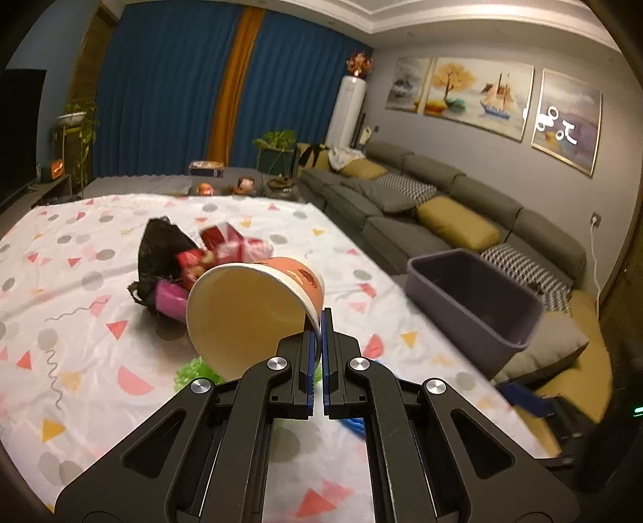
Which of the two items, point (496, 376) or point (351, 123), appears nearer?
point (496, 376)

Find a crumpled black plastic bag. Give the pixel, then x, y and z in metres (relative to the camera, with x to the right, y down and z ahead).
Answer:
(161, 250), at (-0.149, -0.006, 0.198)

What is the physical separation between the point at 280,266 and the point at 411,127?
279.6cm

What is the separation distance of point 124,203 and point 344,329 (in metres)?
0.472

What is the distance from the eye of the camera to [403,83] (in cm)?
227.0

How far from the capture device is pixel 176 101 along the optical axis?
2051mm

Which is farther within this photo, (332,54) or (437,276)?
(332,54)

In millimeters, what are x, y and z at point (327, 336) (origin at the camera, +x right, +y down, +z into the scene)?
(3, 33, 98)

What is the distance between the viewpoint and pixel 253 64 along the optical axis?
7.245 feet

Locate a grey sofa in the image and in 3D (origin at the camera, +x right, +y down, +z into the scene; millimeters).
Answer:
(487,199), at (1253, -427, 1480)

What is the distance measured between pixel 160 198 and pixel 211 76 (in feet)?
8.983

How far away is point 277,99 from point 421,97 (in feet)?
5.685

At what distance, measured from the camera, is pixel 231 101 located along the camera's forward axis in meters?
2.367

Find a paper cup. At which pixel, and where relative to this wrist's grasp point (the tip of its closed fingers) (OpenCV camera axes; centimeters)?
(257,306), offset (-4.0, -0.3, 2.3)

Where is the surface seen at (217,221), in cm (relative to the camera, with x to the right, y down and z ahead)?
(-18.1, -6.2, 40.6)

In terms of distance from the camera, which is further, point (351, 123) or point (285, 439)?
point (351, 123)

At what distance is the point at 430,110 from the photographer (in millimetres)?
2035

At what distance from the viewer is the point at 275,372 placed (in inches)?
2.94

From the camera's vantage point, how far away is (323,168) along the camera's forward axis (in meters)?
2.571

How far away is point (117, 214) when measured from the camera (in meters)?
0.334
